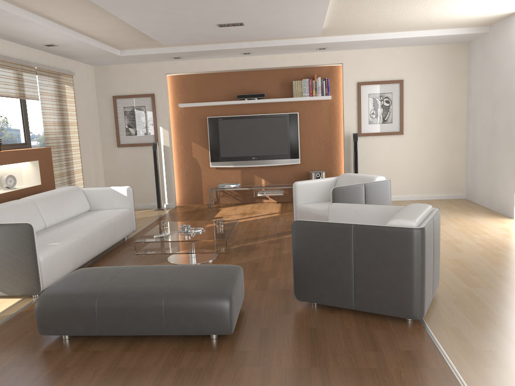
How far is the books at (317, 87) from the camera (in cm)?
755.1
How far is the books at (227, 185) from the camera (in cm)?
777.0
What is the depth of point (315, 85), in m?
7.534
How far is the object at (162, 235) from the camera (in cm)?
444.4
